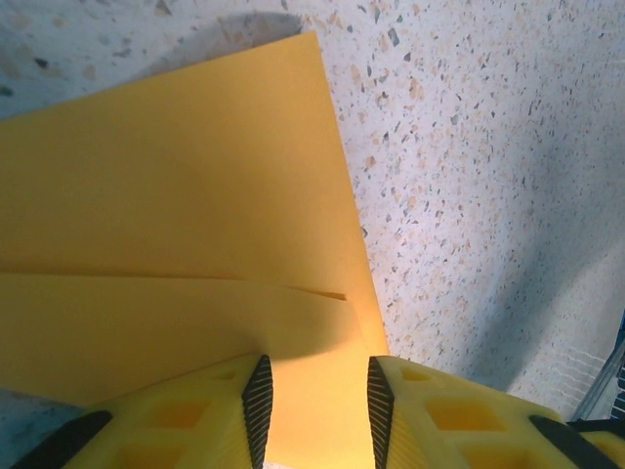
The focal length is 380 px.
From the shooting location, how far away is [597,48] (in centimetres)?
20.1

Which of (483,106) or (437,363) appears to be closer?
(483,106)

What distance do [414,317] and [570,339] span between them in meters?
0.264

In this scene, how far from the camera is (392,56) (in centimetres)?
10.0

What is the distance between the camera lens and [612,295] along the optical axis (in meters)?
0.409

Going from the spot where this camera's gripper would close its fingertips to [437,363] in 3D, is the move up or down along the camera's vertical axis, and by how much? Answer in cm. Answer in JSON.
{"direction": "down", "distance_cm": 2.1}

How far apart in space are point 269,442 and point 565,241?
0.235m

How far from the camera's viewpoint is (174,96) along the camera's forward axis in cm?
6.5

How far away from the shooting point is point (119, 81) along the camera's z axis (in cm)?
6.0

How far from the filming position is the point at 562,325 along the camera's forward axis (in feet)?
0.946

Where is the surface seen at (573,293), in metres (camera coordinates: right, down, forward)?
(0.202, 0.046, 0.291)

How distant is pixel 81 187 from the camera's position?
0.194 feet

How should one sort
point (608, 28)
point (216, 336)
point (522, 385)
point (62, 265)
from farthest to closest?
point (522, 385)
point (608, 28)
point (216, 336)
point (62, 265)

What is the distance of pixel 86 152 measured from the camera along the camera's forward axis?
0.058m

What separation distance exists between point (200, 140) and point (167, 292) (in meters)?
0.029

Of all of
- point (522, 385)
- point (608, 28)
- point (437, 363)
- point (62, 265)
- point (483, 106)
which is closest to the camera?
point (62, 265)

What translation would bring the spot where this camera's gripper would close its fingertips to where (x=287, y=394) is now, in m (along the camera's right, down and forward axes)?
(-0.008, 0.008, 0.006)

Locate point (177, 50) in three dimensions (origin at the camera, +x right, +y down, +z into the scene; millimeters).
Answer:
(-23, -32, 65)

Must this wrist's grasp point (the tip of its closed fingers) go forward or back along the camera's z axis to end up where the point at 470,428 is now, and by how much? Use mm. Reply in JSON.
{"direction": "back", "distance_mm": 26}

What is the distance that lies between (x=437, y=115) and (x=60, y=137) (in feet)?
0.336

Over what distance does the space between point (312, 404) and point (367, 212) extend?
2.20 inches

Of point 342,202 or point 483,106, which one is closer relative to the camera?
point 342,202

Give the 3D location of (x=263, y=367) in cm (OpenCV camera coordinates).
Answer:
(-1.1, 3.0, 8.6)

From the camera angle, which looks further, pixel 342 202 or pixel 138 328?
pixel 342 202

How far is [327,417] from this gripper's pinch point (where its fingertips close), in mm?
28

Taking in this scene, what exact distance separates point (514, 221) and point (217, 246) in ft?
0.508

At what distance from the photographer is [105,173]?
2.39 inches
